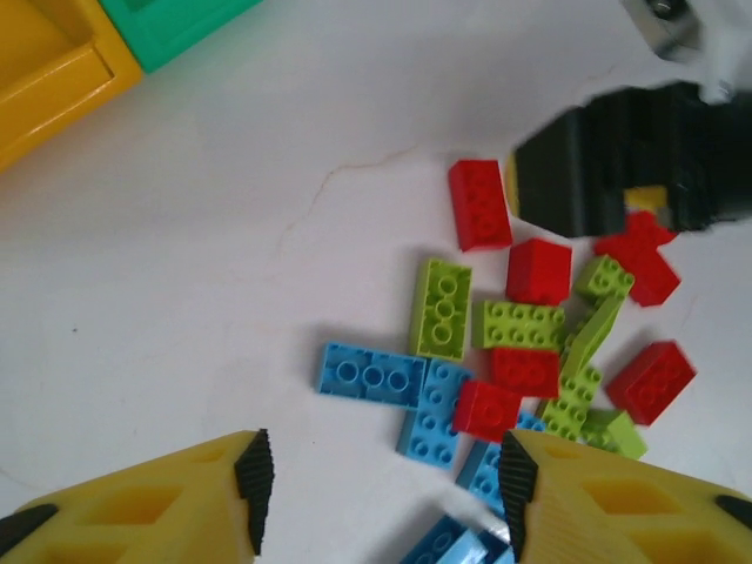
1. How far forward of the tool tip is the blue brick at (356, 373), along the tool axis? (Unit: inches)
approximately 6.2 inches
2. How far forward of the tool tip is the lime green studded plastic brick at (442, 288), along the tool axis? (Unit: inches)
approximately 8.3 inches
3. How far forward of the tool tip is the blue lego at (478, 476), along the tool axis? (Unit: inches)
approximately 5.5 inches
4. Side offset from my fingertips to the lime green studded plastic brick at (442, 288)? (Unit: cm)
4.1 centimetres to the right
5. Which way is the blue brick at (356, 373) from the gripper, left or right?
left
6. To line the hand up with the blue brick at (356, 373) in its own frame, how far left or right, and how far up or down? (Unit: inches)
0.6 inches to the left, 3.9 inches down
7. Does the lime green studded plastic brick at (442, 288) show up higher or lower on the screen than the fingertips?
higher
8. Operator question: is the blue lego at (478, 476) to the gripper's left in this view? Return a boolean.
false
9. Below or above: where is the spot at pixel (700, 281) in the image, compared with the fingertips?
above
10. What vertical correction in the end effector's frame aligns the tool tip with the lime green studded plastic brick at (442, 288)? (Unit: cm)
6.8 centimetres down
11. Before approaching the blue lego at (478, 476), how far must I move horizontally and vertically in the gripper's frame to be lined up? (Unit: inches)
2.4 inches to the right, 6.4 inches down
